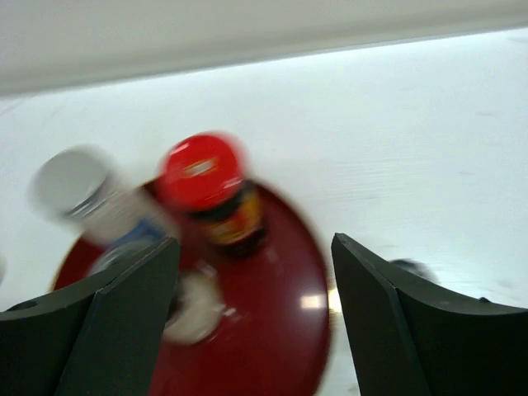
The lateral offset of the white-lidded jar at (76, 186) from the gripper fingertips is 5 inches left.
From the end effector fingertips to the round red tray at (266, 348) it is 8 inches.
Looking through the camera, the white-lidded jar at (76, 186) is about 9 inches away.
Moving straight along its axis, the tool tip reaches the level of the red-lidded dark jar at (202, 181) after 3 inches.
